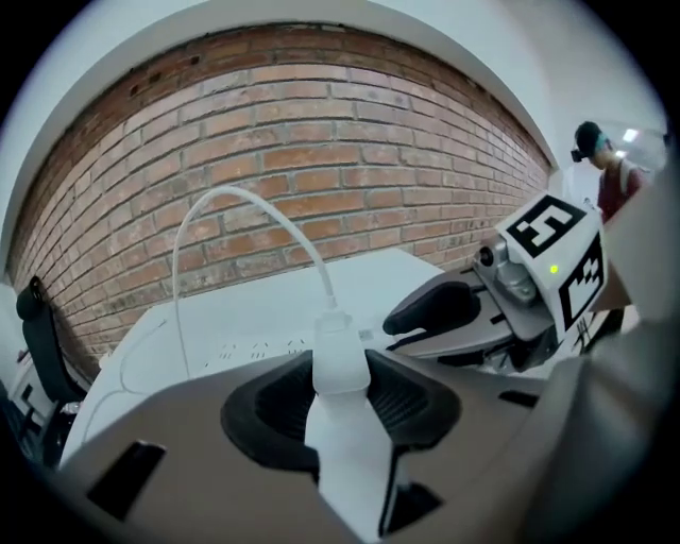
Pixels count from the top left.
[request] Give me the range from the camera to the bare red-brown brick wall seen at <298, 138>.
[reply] 30.0 centimeters
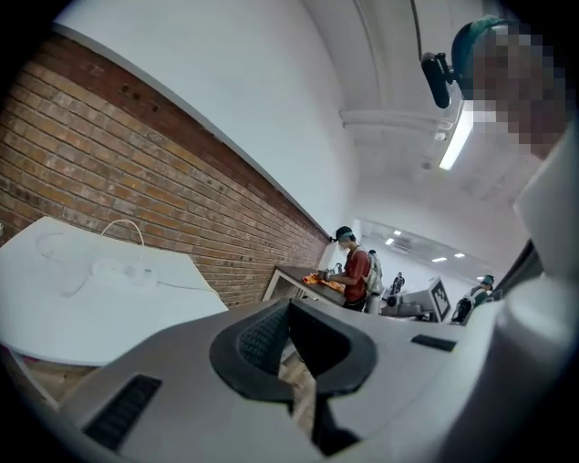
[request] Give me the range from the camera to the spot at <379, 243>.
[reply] 538.0 centimeters
